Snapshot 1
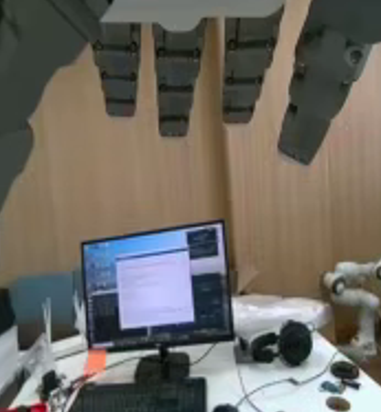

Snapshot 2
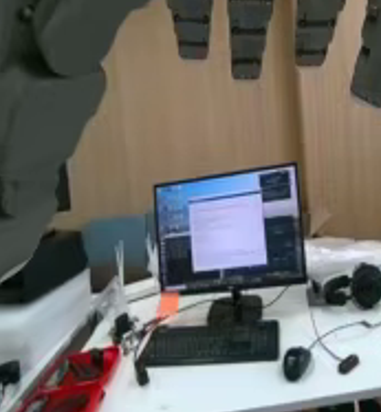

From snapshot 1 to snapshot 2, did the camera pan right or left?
left
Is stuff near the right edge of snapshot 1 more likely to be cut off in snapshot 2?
yes
